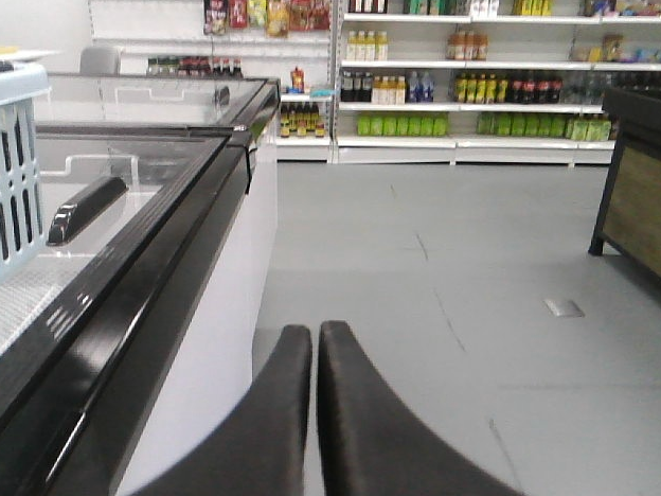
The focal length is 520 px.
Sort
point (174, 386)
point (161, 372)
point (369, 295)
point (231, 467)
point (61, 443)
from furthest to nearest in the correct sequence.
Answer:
1. point (369, 295)
2. point (174, 386)
3. point (161, 372)
4. point (61, 443)
5. point (231, 467)

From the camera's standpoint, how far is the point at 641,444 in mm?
1445

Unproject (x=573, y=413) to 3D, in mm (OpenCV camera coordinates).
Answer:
(699, 476, 1562)

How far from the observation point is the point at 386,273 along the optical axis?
7.520ft

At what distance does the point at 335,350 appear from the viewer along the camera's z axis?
101mm

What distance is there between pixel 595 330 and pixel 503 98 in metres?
2.53

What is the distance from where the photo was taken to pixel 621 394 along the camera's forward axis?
1625 millimetres

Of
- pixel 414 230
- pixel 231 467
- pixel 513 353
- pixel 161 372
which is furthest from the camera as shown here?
pixel 414 230

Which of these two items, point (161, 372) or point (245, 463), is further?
point (161, 372)

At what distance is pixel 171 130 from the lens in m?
0.91

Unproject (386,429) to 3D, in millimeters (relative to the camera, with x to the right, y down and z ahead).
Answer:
(8, 27, 79)

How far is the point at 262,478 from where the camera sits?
0.06 meters

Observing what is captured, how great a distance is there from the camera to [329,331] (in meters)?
0.12

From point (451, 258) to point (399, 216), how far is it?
0.54 m

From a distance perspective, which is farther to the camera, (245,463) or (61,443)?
(61,443)

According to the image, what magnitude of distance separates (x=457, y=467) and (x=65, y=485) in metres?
0.25

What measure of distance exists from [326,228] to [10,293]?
2.32 m

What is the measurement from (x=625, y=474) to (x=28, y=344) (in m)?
1.47

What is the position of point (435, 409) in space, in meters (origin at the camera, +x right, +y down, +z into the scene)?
(0.303, 0.465, 1.546)

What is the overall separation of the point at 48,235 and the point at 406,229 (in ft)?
7.81

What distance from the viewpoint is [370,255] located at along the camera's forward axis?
2.46 metres

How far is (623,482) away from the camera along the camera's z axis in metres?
1.33

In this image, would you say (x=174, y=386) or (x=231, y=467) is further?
(x=174, y=386)
